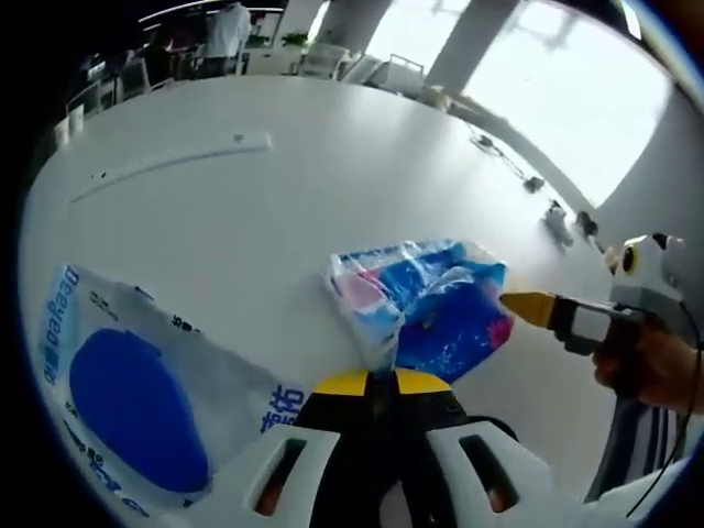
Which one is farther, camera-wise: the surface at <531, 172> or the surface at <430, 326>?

the surface at <531, 172>

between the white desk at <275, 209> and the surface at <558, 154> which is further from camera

the surface at <558, 154>

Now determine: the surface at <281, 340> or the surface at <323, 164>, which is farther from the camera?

the surface at <323, 164>

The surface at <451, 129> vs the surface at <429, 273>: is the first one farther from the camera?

yes

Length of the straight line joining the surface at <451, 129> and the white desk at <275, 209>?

roughly 29.7 inches

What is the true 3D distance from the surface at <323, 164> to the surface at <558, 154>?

roughly 83.6 inches

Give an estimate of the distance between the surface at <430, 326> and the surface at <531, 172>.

roughly 50.9 inches

